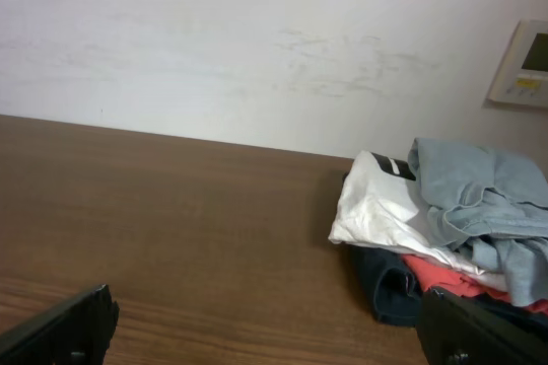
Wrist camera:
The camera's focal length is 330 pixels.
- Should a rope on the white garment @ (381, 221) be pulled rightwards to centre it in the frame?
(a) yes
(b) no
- b
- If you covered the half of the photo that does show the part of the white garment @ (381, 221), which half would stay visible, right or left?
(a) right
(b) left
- b
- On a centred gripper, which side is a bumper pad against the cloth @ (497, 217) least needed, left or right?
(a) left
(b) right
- a
